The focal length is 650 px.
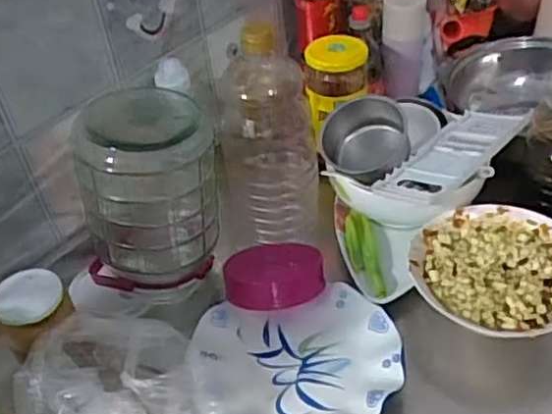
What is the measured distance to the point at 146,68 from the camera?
808 millimetres

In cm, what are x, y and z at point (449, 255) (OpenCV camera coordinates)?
(19.7, 5.5, 73.7)

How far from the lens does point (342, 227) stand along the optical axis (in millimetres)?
851

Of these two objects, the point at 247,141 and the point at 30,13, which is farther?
the point at 247,141

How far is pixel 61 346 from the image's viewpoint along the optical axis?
0.662 metres

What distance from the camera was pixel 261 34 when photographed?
69.5cm

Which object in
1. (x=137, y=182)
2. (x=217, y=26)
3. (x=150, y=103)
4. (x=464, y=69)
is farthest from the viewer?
(x=464, y=69)

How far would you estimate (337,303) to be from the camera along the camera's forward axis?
0.745 meters

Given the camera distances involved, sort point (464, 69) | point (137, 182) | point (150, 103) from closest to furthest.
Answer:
point (137, 182) → point (150, 103) → point (464, 69)

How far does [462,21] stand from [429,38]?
0.366ft

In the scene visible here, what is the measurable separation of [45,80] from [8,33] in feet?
0.212

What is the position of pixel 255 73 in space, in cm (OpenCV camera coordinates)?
(-2.3, -15.0, 75.1)

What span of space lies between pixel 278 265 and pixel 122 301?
19.6cm

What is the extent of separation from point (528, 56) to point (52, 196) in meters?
0.746

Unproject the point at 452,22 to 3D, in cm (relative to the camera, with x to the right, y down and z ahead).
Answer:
(27.7, -28.9, 104.8)

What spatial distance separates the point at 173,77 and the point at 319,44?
8.75 inches

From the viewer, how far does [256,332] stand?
0.736 m

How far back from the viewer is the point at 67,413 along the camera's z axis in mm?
542

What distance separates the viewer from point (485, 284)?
0.702 m

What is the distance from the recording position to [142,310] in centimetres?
79.0

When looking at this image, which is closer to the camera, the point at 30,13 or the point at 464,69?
the point at 30,13

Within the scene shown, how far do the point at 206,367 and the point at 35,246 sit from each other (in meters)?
0.264

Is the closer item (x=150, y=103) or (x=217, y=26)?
(x=150, y=103)
